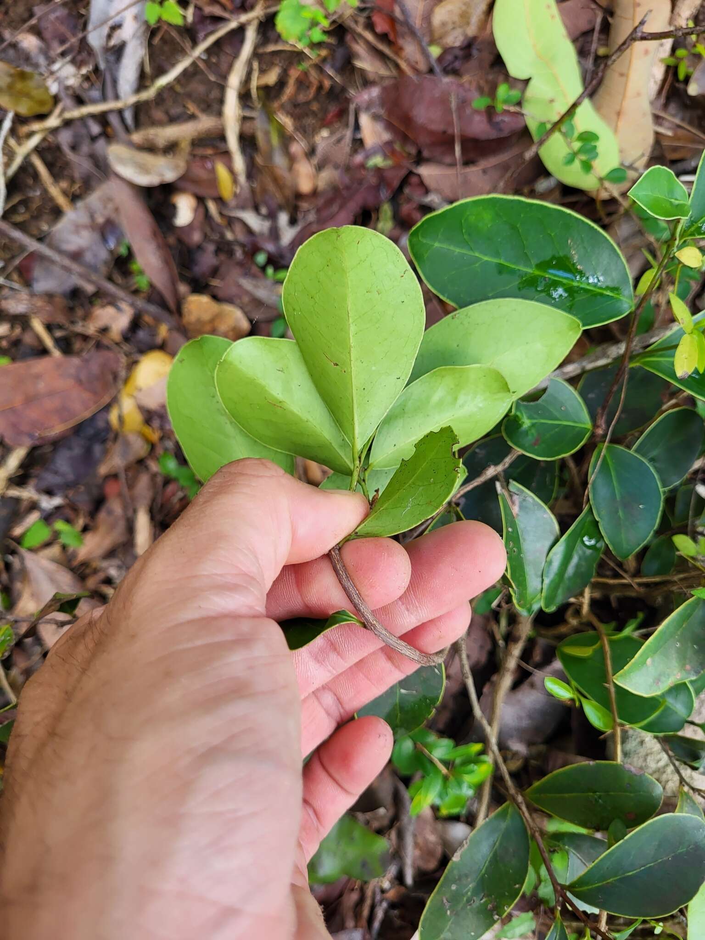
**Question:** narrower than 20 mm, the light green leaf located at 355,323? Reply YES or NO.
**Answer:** NO

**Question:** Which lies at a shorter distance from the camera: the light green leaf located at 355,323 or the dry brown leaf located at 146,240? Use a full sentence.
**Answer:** The nearer to the camera, of the light green leaf located at 355,323 and the dry brown leaf located at 146,240, is the light green leaf.

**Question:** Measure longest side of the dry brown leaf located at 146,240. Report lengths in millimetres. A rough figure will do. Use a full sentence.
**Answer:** Physically, the dry brown leaf located at 146,240 is about 77 mm in length.

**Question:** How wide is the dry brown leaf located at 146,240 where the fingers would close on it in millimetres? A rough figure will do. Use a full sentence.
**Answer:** Side to side, the width of the dry brown leaf located at 146,240 is about 17 mm.

